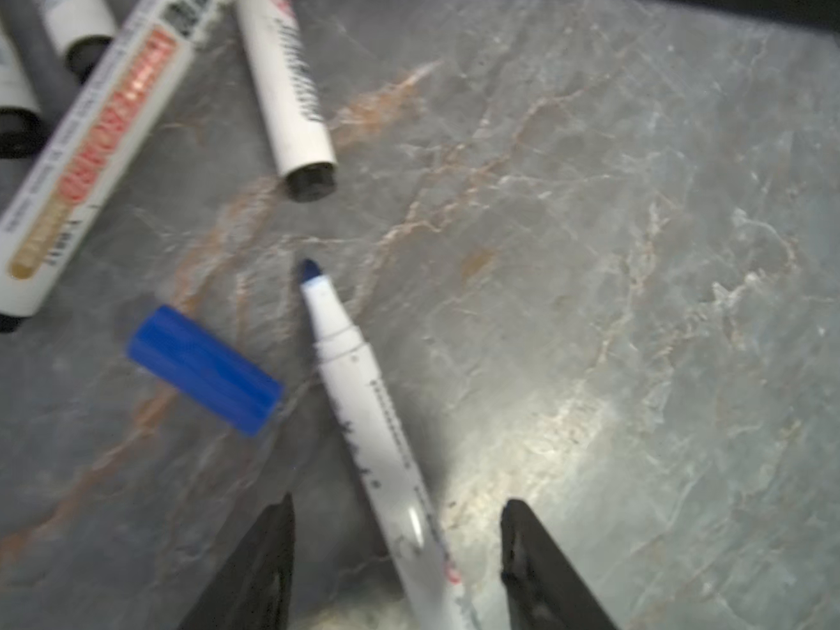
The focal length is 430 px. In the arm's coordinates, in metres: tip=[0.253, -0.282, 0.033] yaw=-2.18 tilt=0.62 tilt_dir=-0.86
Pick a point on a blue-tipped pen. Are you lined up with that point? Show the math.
Blue-tipped pen: pixel (368, 439)
Where the gripper would land if lowered vertically: (376, 515)
Gap right in the picture ≈ -0.002 m
Gap up in the picture ≈ 0.017 m
Picture right, in the arm's axes = (cos(yaw), sin(yaw)) = (cos(-2.18), sin(-2.18)) = (-0.572, -0.820)
Picture up, in the arm's axes = (-sin(yaw), cos(yaw)) = (0.820, -0.572)
Move = gap right × picture right + gap up × picture up = -0.002 × (-0.572, -0.820) + 0.017 × (0.820, -0.572) = (0.015, -0.008) m
New position = tip + move = (0.253, -0.282) + (0.015, -0.008) = (0.268, -0.290) m
Length of the move = √(0.015² + (-0.008)²) = 0.017 m
Lined up (within 0.02 m)? 0.017 < 0.02, so yes
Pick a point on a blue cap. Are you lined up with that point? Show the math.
Blue cap: pixel (205, 368)
Where the gripper would land if lowered vertically: (376, 515)
Gap right in the picture ≈ -0.040 m
Gap up in the picture ≈ 0.033 m
Picture right, in the arm's axes = (cos(yaw), sin(yaw)) = (cos(-2.18), sin(-2.18)) = (-0.572, -0.820)
Picture up, in the arm's axes = (-sin(yaw), cos(yaw)) = (0.820, -0.572)
Move = gap right × picture right + gap up × picture up = -0.040 × (-0.572, -0.820) + 0.033 × (0.820, -0.572) = (0.050, 0.014) m
New position = tip + move = (0.253, -0.282) + (0.050, 0.014) = (0.303, -0.268) m
Length of the move = √(0.050² + 0.014²) = 0.052 m
Lined up (within 0.02 m)? 0.052 ≥ 0.02, so no
